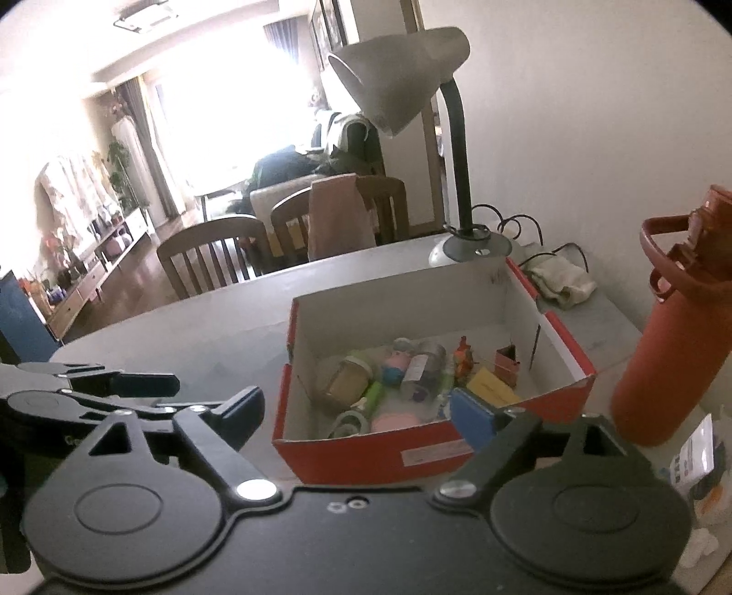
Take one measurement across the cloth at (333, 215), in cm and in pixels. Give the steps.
Real size ≈ 18.7 cm
Opposite edges: (308, 221), (365, 209)
Size in pixels = √((365 − 308)² + (221 − 209)²) = 58 px
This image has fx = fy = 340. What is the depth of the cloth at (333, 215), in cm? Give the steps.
Distance = focal length × real size / size in pixels = 340 × 18.7 / 58 = 109.6 cm
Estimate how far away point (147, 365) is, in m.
0.535
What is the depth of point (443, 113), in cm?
91.2
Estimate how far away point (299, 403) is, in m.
0.334
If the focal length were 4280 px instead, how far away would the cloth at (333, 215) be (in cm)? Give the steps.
Distance = focal length × real size / size in pixels = 4280 × 18.7 / 58 = 1379.9 cm
